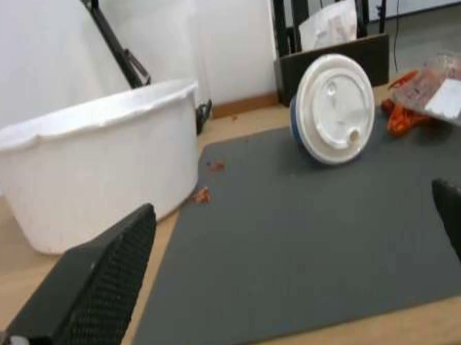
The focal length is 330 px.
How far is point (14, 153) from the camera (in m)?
0.282
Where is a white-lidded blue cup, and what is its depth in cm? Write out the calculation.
Pixel: (331, 109)
Edge pixels: (296, 93), (372, 127)
Span in pixels = √((372 − 296)² + (127 − 93)²) = 83 px
Actual span ≈ 9.0 cm
Depth = focal length × actual span / span in pixels = 330 × 9.0 / 83 = 35.8 cm
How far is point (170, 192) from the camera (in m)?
0.354
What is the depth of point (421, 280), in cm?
21.0
